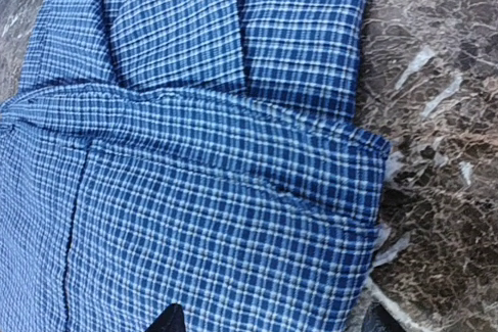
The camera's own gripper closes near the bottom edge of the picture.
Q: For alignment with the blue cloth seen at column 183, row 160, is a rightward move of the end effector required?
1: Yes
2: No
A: 2
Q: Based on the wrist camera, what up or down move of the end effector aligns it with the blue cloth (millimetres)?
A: Up by 13 millimeters.
